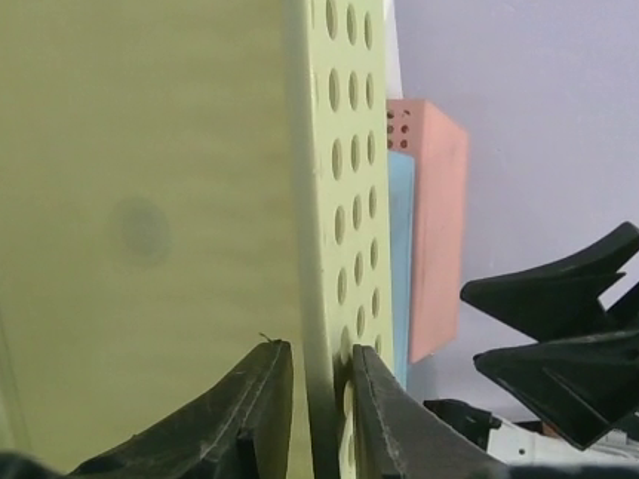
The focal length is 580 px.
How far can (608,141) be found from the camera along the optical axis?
725mm

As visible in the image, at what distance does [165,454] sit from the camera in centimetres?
7.5

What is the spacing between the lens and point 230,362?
215 mm

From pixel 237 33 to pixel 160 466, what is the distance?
0.493ft

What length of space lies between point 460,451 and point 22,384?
233 mm

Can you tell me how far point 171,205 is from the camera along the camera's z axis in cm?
20.9

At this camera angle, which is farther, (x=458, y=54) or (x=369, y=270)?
(x=458, y=54)

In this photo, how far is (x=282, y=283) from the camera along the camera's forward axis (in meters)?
0.20

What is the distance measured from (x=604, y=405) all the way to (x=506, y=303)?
9.7cm

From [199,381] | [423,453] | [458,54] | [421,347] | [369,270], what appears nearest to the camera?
[423,453]

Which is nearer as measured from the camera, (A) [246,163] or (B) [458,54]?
(A) [246,163]

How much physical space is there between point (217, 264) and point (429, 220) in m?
0.42

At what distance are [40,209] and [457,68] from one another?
2.110ft

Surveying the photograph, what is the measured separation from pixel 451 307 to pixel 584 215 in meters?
0.24

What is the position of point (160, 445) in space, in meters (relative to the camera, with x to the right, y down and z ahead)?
(-0.022, 0.029, 0.079)

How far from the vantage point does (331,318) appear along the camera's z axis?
0.13 metres

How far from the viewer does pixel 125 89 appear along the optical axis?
0.673 feet

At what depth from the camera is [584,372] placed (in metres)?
0.31

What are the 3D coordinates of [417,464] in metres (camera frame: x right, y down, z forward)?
(0.012, 0.028, 0.070)

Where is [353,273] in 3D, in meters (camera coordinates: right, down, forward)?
(0.008, 0.009, 0.143)

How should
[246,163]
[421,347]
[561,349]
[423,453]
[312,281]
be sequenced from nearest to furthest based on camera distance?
[423,453]
[312,281]
[246,163]
[561,349]
[421,347]

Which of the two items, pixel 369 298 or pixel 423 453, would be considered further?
pixel 369 298

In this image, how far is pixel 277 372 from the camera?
0.12m
